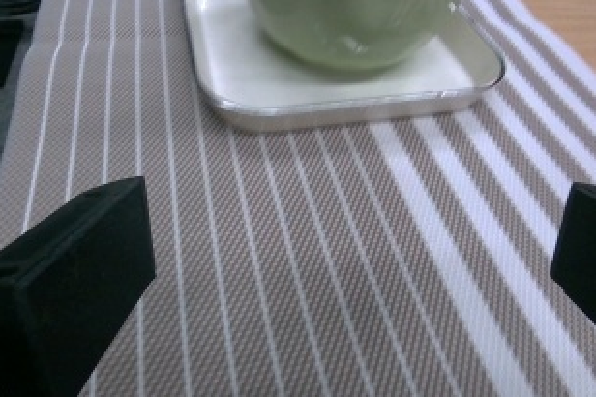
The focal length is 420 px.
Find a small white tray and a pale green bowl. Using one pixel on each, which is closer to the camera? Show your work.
Small white tray: pixel (269, 91), depth ≈ 20.2 cm
Pale green bowl: pixel (351, 14), depth ≈ 16.8 cm
Depths: 16.8 < 20.2
Closer: pale green bowl
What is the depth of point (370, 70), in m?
0.220
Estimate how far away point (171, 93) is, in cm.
19.9
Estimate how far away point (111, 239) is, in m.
0.076
